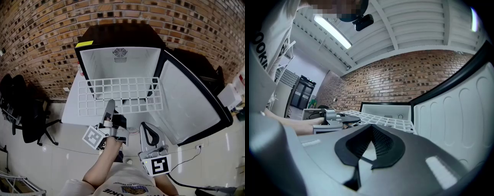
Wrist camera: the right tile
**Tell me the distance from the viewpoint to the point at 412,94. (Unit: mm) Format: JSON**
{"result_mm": 672}

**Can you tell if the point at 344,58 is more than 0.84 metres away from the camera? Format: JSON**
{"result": true}

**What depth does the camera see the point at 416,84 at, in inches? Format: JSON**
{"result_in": 26.9}

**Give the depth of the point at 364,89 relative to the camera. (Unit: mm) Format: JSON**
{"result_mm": 1167}

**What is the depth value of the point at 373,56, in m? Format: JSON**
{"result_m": 1.678}

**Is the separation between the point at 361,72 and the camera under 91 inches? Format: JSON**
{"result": true}

